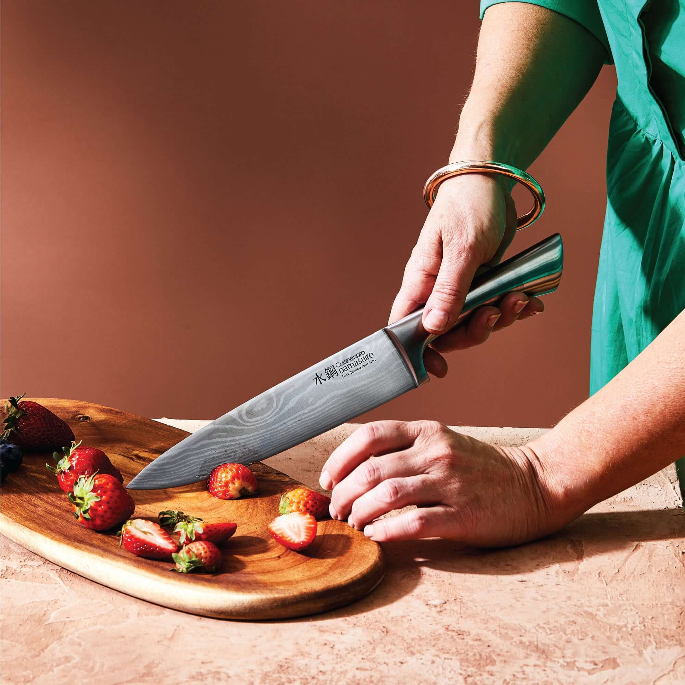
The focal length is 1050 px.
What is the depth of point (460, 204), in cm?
70.0
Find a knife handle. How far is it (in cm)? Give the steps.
Pixel: (482, 293)
Edge pixels: (398, 350), (563, 248)
Size in the image = sqrt((563 - 398)^2 + (350 - 248)^2) = 194 px
Real size: about 12.9 cm
Depth = focal length * real size / size in the image = 1050 * 12.9 / 194 = 69.8 cm
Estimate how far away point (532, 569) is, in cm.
60.5
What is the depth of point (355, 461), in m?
0.631
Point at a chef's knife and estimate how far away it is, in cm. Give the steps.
Pixel: (339, 380)
Edge pixels: (127, 486), (562, 257)
Size in the image = sqrt((562 - 127)^2 + (486 - 257)^2) = 492 px
Real size: about 32.6 cm
Depth = focal length * real size / size in the image = 1050 * 32.6 / 492 = 69.6 cm
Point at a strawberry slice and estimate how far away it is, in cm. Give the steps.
Pixel: (146, 539)
Edge pixels: (121, 529), (176, 550)
Size in the image = sqrt((176 - 121)^2 + (550 - 529)^2) = 59 px
Real size: about 3.3 cm
Depth = focal length * real size / size in the image = 1050 * 3.3 / 59 = 58.7 cm
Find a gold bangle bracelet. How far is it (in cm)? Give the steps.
Pixel: (489, 169)
Edge pixels: (433, 173), (544, 196)
Size in the image = sqrt((544 - 433)^2 + (196 - 173)^2) = 113 px
Real size: about 7.7 cm
Depth = focal length * real size / size in the image = 1050 * 7.7 / 113 = 71.5 cm
